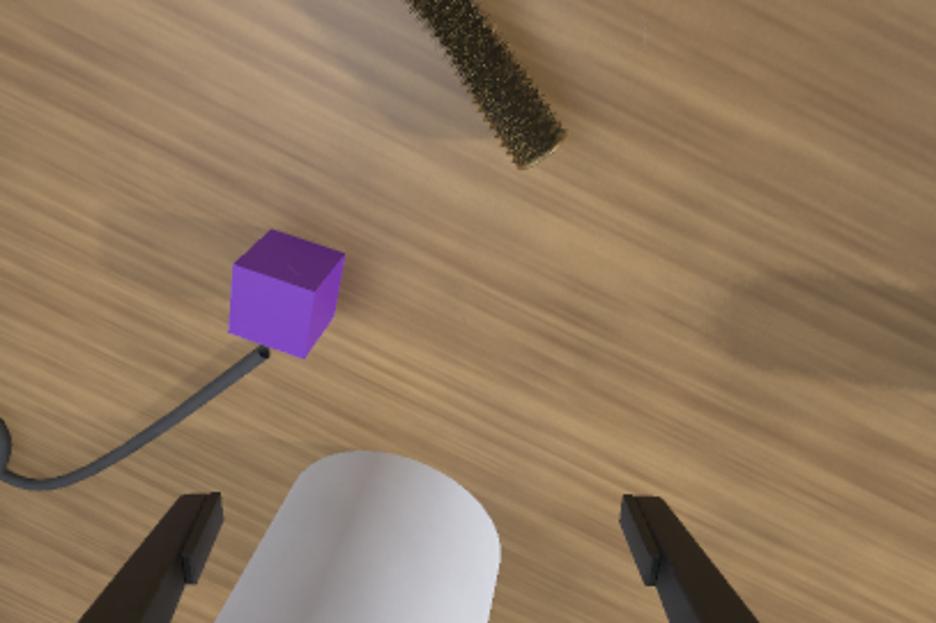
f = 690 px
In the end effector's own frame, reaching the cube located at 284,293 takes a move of 4.1cm to the left, 0.7cm up and 9.0cm forward.
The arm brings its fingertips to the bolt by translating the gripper 0.6cm to the right, 8.2cm up and 7.2cm forward.
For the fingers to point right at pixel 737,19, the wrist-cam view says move up.
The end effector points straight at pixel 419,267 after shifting 0.1cm to the left and 1.0cm up.
